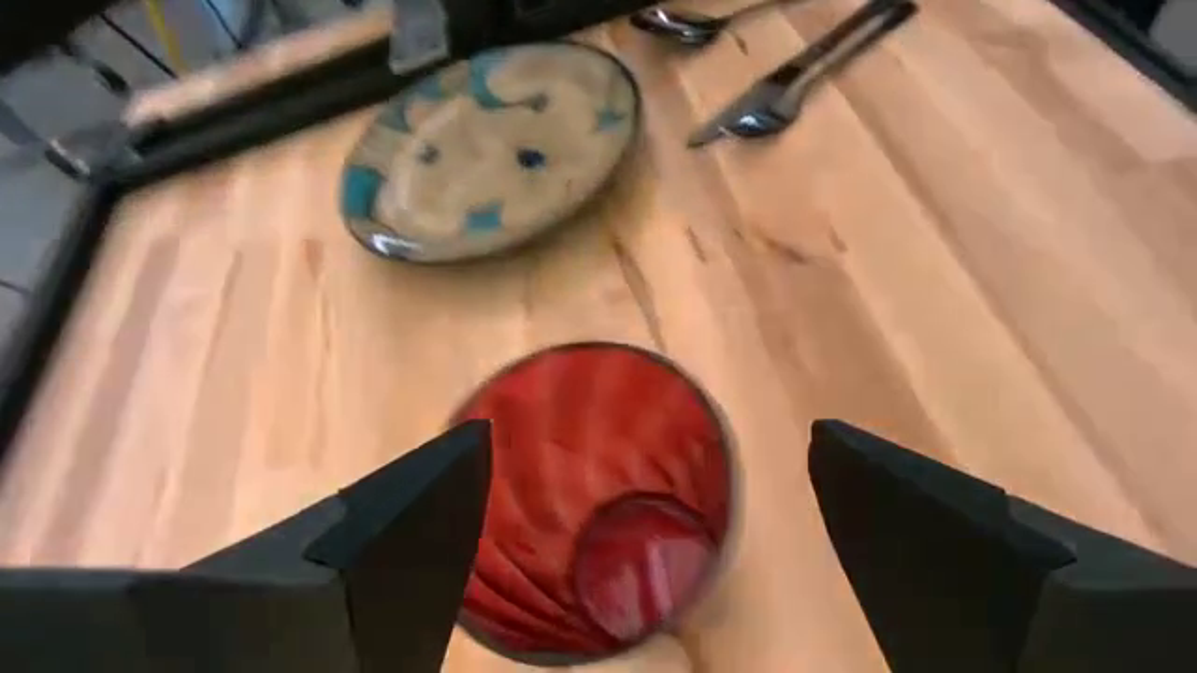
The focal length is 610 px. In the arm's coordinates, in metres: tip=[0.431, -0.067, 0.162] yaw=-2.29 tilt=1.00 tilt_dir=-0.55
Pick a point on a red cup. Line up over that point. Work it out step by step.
Red cup: at (608, 507)
Going straight down, the gripper lands at: (695, 537)
Offset right in the image ≈ -0.023 m
Offset up in the image ≈ 0.009 m
Image right, in the arm's axes = (cos(yaw), sin(yaw)) = (cos(-2.29), sin(-2.29)) = (-0.659, -0.752)
Image up, in the arm's axes = (-sin(yaw), cos(yaw)) = (0.752, -0.659)
Move = offset right × image right + offset up × image up = -0.023 × (-0.659, -0.752) + 0.009 × (0.752, -0.659) = (0.022, 0.011) m
Target = tip + move = (0.431, -0.067) + (0.022, 0.011) = (0.453, -0.056) m
Distance to move = √(0.022² + 0.011²) = 0.025 m
Lined up before moving (within 0.02 m)? 0.025 ≥ 0.02, so no
